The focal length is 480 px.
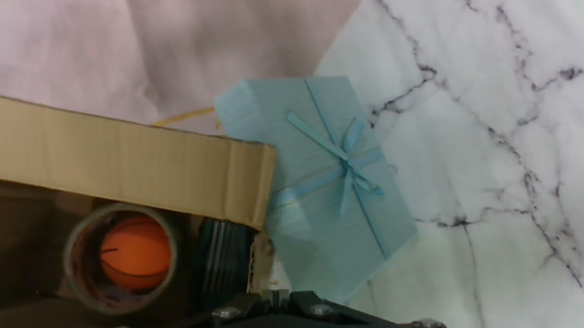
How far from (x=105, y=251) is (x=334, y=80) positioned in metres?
0.229

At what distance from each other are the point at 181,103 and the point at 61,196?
0.137 meters

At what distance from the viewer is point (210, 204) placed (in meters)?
0.292

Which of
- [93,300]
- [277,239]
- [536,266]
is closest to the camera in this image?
[277,239]

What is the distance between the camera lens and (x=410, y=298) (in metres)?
0.429

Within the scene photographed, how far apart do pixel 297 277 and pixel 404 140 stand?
19.2 cm

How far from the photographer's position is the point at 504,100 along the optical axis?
43.9cm

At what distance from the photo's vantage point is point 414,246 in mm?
431

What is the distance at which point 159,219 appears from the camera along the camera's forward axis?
37.3cm

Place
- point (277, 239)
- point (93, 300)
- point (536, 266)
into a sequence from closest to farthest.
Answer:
point (277, 239), point (93, 300), point (536, 266)

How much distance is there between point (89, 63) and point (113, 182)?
203 mm

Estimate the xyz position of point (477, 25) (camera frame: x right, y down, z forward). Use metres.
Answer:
(0.167, -0.126, 0.444)

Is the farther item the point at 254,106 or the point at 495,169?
the point at 495,169

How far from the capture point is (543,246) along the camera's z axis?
430mm

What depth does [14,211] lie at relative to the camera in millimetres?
379

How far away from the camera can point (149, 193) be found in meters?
0.292

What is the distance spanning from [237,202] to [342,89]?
0.533ft

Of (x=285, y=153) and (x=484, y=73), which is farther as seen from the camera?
(x=484, y=73)

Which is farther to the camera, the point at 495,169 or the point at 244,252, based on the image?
the point at 495,169

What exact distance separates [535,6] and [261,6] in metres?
0.247

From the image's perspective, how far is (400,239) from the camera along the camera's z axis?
37.8 centimetres

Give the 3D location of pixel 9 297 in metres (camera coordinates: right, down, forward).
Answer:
(-0.228, 0.108, 0.389)

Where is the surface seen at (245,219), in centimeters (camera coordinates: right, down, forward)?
(-2.8, 3.4, 29.4)
